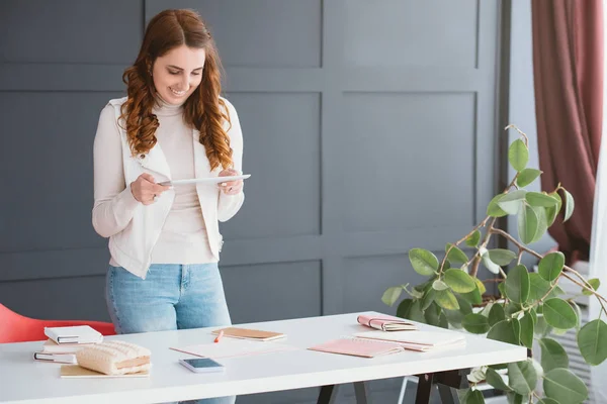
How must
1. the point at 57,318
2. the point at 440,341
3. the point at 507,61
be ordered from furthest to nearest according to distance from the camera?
the point at 507,61 > the point at 57,318 > the point at 440,341

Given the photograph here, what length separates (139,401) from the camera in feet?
6.03

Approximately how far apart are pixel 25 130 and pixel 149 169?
1216mm

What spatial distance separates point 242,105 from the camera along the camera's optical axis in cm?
395

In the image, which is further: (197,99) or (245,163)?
(245,163)

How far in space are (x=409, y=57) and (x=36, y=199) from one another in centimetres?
185

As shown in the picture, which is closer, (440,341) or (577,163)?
(440,341)

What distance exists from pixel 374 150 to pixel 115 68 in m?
1.27

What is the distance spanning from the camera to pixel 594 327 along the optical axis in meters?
3.02

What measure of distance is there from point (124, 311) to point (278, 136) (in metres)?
1.65

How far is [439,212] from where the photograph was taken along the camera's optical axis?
4383 mm

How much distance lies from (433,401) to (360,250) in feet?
2.74

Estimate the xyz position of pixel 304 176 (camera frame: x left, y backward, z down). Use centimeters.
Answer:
(0, -409, -12)

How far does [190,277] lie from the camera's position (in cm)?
257

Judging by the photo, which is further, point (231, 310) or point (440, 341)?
point (231, 310)

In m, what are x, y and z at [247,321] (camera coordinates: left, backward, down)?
(0.25, -4.03, 0.54)

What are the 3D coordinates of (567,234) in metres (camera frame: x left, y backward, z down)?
(-1.24, -4.20, 0.15)

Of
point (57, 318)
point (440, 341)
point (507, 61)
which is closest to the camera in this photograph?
point (440, 341)

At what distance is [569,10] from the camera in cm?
409

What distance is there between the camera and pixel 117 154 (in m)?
2.56

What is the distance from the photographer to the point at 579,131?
4066 mm

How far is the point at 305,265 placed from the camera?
4.11 meters

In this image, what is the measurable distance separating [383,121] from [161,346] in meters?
2.22
